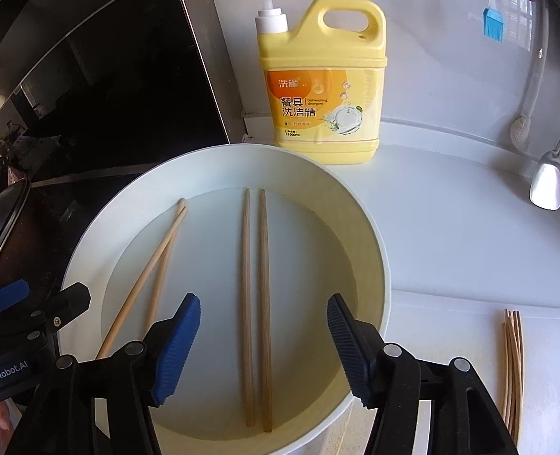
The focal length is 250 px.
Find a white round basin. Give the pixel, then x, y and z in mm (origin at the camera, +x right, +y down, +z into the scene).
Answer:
(221, 155), at (-62, -79, 259)

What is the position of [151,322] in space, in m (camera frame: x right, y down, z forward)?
(-0.119, 0.087, 0.200)

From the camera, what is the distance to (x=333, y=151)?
306 mm

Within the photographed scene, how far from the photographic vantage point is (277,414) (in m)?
0.15

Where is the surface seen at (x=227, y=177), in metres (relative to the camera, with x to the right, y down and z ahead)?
(-0.059, -0.058, 0.280)

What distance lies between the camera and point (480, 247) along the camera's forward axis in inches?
8.99

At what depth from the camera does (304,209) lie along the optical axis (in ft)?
0.85

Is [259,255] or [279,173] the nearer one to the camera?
[259,255]

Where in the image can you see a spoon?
(547, 183)

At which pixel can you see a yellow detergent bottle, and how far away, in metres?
(324, 85), 0.236 metres

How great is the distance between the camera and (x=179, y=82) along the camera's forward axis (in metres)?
0.26

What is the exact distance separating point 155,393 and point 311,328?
151 millimetres

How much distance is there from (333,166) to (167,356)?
31.1 cm

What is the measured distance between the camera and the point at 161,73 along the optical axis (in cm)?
25.1

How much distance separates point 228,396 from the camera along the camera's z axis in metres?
0.16

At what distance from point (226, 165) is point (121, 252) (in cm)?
16.1

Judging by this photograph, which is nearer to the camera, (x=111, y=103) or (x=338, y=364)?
(x=338, y=364)

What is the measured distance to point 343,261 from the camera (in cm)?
22.1

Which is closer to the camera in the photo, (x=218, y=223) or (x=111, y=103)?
(x=218, y=223)

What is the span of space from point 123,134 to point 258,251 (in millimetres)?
317
